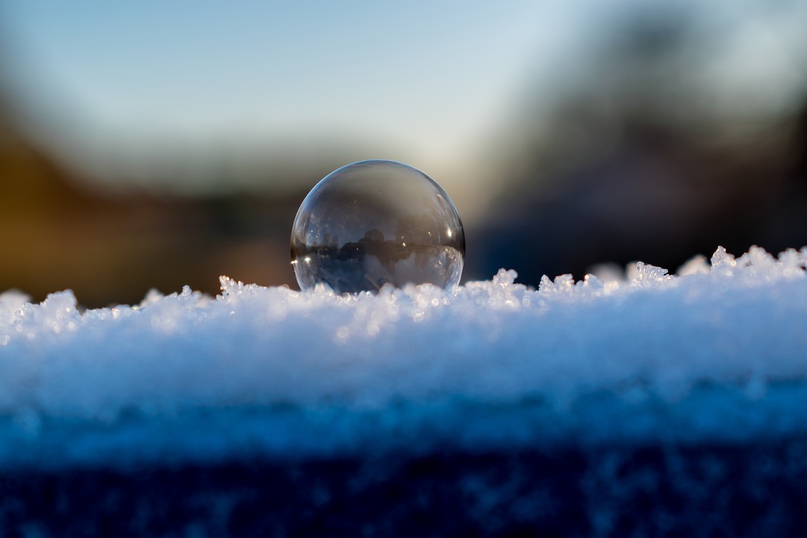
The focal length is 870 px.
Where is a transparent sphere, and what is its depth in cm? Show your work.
Location: (377, 230)
Edges: (291, 232), (461, 229)
Apparent size = √((461 − 291)² + (232 − 229)²) = 170 px
Physical size ≈ 3.5 cm
Depth = focal length × physical size / apparent size = 870 × 3.5 / 170 = 17.9 cm
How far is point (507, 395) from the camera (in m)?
0.106
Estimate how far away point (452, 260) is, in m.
0.185
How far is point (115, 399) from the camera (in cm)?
10.7
